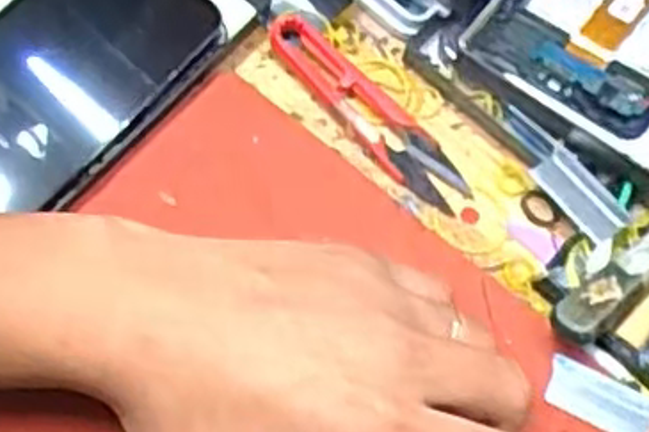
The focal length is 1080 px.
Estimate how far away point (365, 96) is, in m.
0.44
